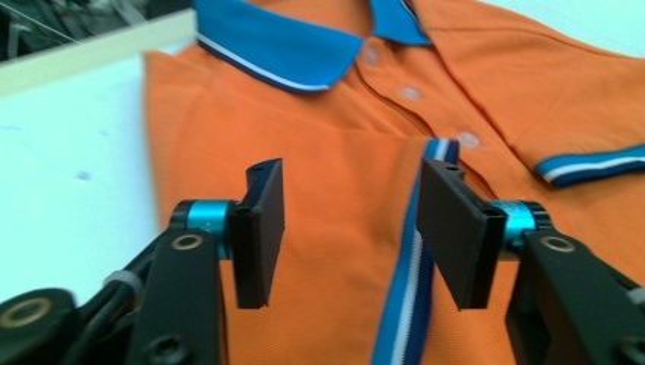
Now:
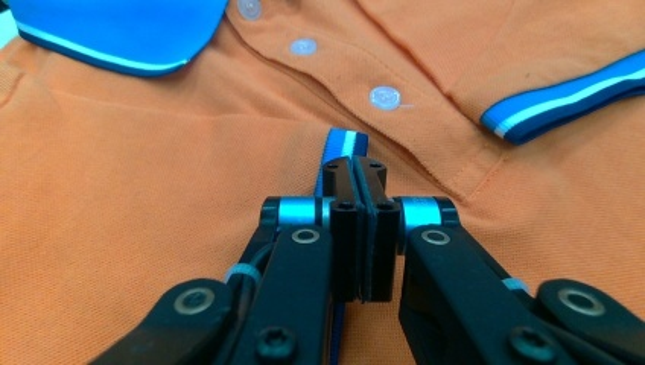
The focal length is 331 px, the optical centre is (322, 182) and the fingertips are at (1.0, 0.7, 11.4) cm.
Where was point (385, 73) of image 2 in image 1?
[469, 124]
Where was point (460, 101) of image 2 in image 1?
[520, 152]
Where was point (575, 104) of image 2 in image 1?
[601, 169]
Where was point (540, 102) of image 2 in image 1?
[577, 163]
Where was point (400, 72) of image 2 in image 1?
[478, 124]
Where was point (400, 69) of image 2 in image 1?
[478, 122]
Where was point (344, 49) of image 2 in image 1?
[441, 101]
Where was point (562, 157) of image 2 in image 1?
[587, 204]
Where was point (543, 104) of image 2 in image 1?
[579, 165]
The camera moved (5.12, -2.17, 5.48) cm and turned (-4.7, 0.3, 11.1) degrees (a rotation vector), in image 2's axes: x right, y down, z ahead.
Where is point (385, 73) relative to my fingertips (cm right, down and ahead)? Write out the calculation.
In image 1: (469, 124)
Lens distortion: small
Corrected for the turn = (469, 124) rotated by (4.7, -0.3, -11.1) degrees = (453, 68)
Shift in x = 453 − 385 = 68 px
Pixels from centre = 453 − 322 = 131 px
Depth = (focal length × move right − pixels from centre × move ahead) ÷ shift = (331 × 5.12 − 131 × 5.48) ÷ 68 = (1694.72 − 717.88) ÷ 68 = 976.84 ÷ 68 = 14.4 cm
Right of the camera = (x − centre x) × depth ÷ focal length = (385 − 322) × 14.4 ÷ 331 = 2.7 cm
Down from the camera = (y − centre y) × depth ÷ focal length = (73 − 182) × 14.4 ÷ 331 = -4.7 cm
From the fingertips = (right, down, depth) − fingertips = (2.7, -4.7, 14.4) − (1.0, 0.7, 11.4) = (1.7, -5.4, 3.0) cm
If I closed now, would that point be between the fingertips? no
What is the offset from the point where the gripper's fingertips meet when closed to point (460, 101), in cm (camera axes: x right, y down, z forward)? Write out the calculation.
In image 1: (520, 152)
Lens distortion: small
Corrected for the turn = (520, 152) rotated by (4.7, -0.3, -11.1) degrees = (509, 87)
Shift in x = 509 − 460 = 49 px
Pixels from centre = 509 − 322 = 187 px
Depth = (focal length × move right − pixels from centre × move ahead) ÷ shift = (331 × 5.12 − 187 × 5.48) ÷ 49 = (1694.72 − 1024.76) ÷ 49 = 669.96 ÷ 49 = 13.7 cm
Right of the camera = (x − centre x) × depth ÷ focal length = (460 − 322) × 13.7 ÷ 331 = 5.7 cm
Down from the camera = (y − centre y) × depth ÷ focal length = (101 − 182) × 13.7 ÷ 331 = -3.4 cm
From the fingertips = (right, down, depth) − fingertips = (5.7, -3.4, 13.7) − (1.0, 0.7, 11.4) = (4.7, -4.1, 2.3) cm
If I closed now, would that point be between the fingertips? no
